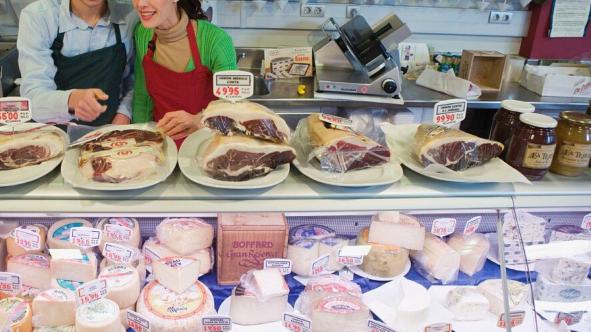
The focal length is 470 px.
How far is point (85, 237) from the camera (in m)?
1.719
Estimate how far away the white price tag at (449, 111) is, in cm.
154.5
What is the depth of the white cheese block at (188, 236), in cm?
178.5
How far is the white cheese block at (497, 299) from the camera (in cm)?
181.5
